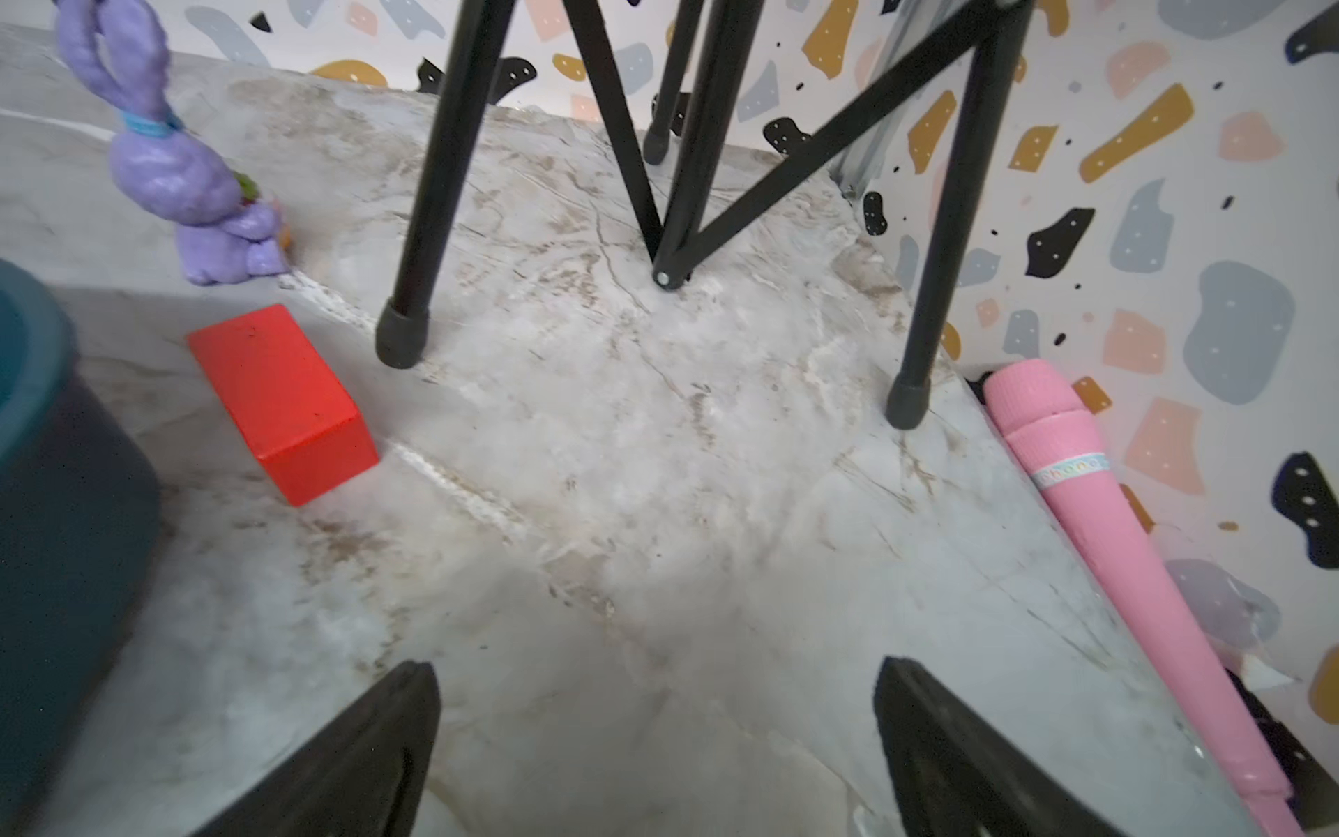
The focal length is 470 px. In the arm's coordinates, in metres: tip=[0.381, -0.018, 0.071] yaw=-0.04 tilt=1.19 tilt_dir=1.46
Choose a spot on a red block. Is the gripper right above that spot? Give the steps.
Red block: pixel (295, 413)
Going straight down, the gripper lands at: (625, 734)
Offset right in the image ≈ -0.110 m
Offset up in the image ≈ 0.068 m
Image right, in the arm's axes = (cos(yaw), sin(yaw)) = (cos(-0.04), sin(-0.04)) = (0.999, -0.040)
Image up, in the arm's axes = (-sin(yaw), cos(yaw)) = (0.040, 0.999)
Move = offset right * image right + offset up * image up = -0.110 * (0.999, -0.040) + 0.068 * (0.040, 0.999) = (-0.107, 0.072) m
Target = tip + move = (0.381, -0.018) + (-0.107, 0.072) = (0.274, 0.054) m
Distance to move = sqrt((-0.107)^2 + 0.072^2) = 0.129 m
Lined up (within 0.02 m)? 0.129 >= 0.02, so no
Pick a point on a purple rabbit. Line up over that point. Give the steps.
Purple rabbit: pixel (169, 172)
Going straight down, the gripper lands at: (625, 734)
Offset right in the image ≈ -0.179 m
Offset up in the image ≈ 0.143 m
Image right, in the arm's axes = (cos(yaw), sin(yaw)) = (cos(-0.04), sin(-0.04)) = (0.999, -0.040)
Image up, in the arm's axes = (-sin(yaw), cos(yaw)) = (0.040, 0.999)
Move = offset right * image right + offset up * image up = -0.179 * (0.999, -0.040) + 0.143 * (0.040, 0.999) = (-0.173, 0.150) m
Target = tip + move = (0.381, -0.018) + (-0.173, 0.150) = (0.208, 0.132) m
Distance to move = sqrt((-0.173)^2 + 0.150^2) = 0.229 m
Lined up to begin with (within 0.02 m)? 0.229 >= 0.02, so no
